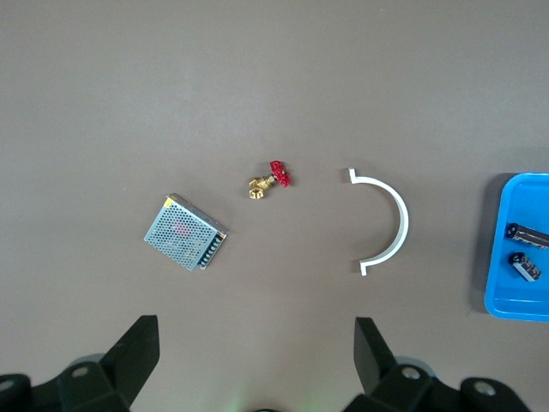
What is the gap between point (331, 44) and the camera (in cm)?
56.4

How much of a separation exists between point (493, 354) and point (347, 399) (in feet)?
0.988

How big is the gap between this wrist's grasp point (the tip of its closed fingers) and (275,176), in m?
0.424

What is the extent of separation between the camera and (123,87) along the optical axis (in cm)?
61.0

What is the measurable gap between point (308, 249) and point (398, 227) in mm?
171

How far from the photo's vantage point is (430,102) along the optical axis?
56.6 cm

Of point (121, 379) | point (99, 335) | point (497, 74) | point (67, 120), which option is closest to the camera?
point (121, 379)

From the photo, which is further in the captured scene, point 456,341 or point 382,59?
point 456,341

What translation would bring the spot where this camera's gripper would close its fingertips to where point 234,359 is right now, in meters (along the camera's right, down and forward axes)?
(-0.080, 0.253, 0.533)

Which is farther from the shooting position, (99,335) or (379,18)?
(99,335)

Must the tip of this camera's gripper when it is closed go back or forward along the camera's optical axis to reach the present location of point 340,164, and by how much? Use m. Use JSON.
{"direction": "forward", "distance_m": 0.436}

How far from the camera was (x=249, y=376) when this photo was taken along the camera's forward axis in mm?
702

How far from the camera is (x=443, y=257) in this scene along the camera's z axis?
2.020 ft

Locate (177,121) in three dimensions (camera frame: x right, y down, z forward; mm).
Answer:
(-184, -163, 614)

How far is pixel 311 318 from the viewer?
664 mm

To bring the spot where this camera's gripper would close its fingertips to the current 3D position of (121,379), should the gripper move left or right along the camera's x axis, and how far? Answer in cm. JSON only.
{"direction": "left", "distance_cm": 4.5}

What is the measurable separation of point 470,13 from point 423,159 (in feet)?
0.792

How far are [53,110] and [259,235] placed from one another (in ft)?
1.514

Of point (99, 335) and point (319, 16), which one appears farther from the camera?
point (99, 335)

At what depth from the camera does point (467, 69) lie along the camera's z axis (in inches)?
21.71

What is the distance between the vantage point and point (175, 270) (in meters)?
0.671

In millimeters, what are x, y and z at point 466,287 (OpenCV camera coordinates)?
(356, 146, 622)

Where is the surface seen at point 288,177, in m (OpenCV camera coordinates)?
(0.021, -0.059, 0.608)

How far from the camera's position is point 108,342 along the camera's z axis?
71.8 cm

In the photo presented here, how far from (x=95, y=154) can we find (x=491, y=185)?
735mm

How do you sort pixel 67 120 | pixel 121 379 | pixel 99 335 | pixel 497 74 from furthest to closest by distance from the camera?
1. pixel 99 335
2. pixel 67 120
3. pixel 497 74
4. pixel 121 379

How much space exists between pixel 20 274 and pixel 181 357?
38.9 centimetres
